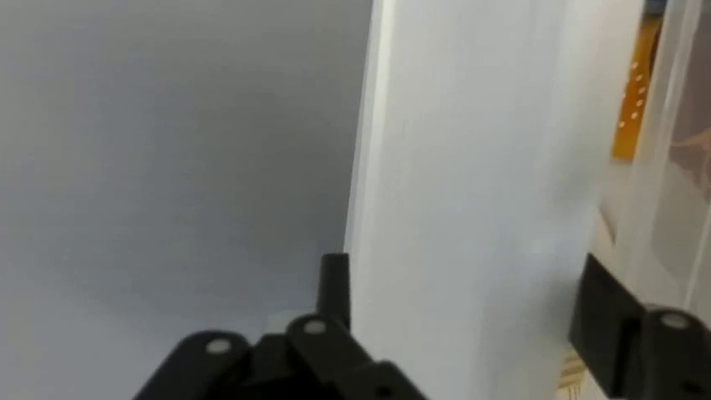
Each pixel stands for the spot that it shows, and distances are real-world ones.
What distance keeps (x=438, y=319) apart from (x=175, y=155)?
0.982ft

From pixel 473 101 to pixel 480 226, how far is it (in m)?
0.031

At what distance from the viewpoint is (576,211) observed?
0.493 feet

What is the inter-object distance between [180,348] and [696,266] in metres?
0.261

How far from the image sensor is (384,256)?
16.1cm

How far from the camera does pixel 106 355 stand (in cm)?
44.0

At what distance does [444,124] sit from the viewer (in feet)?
0.493

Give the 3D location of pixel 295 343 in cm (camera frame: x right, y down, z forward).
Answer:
(-1.2, 2.8, 11.7)

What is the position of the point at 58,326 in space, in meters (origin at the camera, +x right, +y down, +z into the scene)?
(-0.210, 0.090, 0.428)

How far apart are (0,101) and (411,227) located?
1.106 feet

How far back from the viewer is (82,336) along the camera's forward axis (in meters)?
0.433

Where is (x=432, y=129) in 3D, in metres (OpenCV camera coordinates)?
(0.019, -0.017, 0.151)

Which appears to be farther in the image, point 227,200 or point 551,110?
point 227,200

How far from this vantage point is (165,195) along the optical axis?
420 millimetres

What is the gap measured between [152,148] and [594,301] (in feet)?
1.097

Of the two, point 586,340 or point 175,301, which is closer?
point 586,340

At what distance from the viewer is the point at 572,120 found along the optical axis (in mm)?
144

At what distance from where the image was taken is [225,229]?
0.434 meters

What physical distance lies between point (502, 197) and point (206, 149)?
0.994ft

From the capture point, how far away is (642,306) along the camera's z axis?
0.440ft

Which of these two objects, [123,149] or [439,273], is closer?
[439,273]
